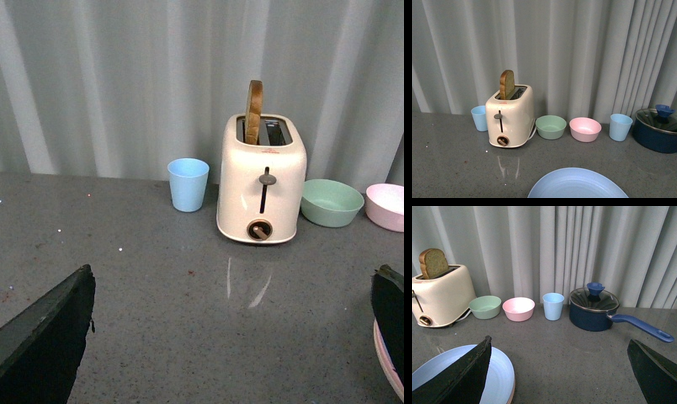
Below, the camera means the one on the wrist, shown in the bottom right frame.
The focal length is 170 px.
Check: the dark blue saucepan at pixel column 594, row 314 nearer than 21 cm to camera? (yes/no) no
Tell me the distance between the camera and point column 559, row 252. 58.3 cm
At what distance from the camera does point column 617, row 295 appear? 69.4 cm
Tell me the distance between the camera and point column 542, row 303. 70.3 cm
I want to know how far point column 617, row 295 is from the dark blue saucepan at pixel column 594, row 314. 25.5 cm
